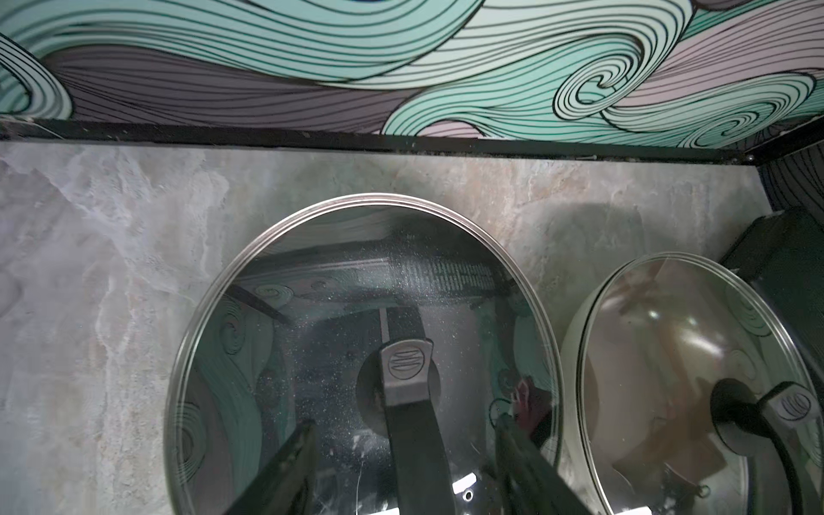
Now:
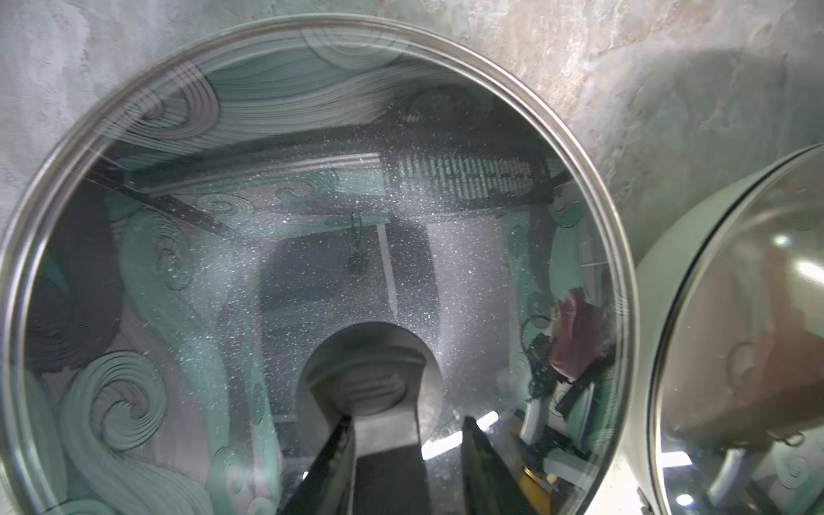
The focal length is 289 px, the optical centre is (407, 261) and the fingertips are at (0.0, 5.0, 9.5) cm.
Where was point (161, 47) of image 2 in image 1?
[265, 196]
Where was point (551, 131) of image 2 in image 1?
[494, 248]
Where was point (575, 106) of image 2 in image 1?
[512, 232]
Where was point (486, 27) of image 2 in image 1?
[455, 189]
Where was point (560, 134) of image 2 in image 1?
[496, 247]
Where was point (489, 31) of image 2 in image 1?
[457, 191]
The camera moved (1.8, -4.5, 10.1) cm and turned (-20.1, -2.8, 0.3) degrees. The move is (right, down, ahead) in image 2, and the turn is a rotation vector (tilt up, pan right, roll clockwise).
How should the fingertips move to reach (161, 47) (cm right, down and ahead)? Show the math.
Same point in image 1: (265, 196)
Lens distortion: small
Without the rotation = (265, 196) rotated by (20.1, 2.8, -0.3) degrees = (261, 79)
Shift in x = 261 − 161 = 100 px
Pixels from centre = 261 − 407 = -146 px
Depth = (focal length × move right − pixels from centre × move ahead) / shift = (289 × 1.8 − (-146) × 10.1) / 100 = (520.2 − (-1474.6)) / 100 = 1994.8 / 100 = 19.9 cm
Right of the camera ≈ -17.0 cm
Down from the camera ≈ -13.9 cm
Offset = (right, down, depth) − fingertips = (-17.0, -13.9, 19.9) − (0.0, 5.0, 9.5) = (-17.0, -18.9, 10.4) cm
If I closed now, would that point be between the fingertips? no
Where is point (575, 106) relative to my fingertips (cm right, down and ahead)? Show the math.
Same point in image 1: (512, 232)
Lens distortion: small
Without the rotation = (512, 232) rotated by (20.1, 2.8, -0.3) degrees = (540, 119)
Shift in x = 540 − 575 = -35 px
Pixels from centre = 540 − 407 = 133 px
Depth = (focal length × move right − pixels from centre × move ahead) / shift = (289 × 1.8 − 133 × 10.1) / (-35) = (520.2 − 1343.3) / (-35) = -823.1 / (-35) = 23.5 cm
Right of the camera ≈ 13.8 cm
Down from the camera ≈ -12.0 cm
Offset = (right, down, depth) − fingertips = (13.8, -12.0, 23.5) − (0.0, 5.0, 9.5) = (13.8, -17.0, 14.0) cm
If I closed now, would that point be between the fingertips? no
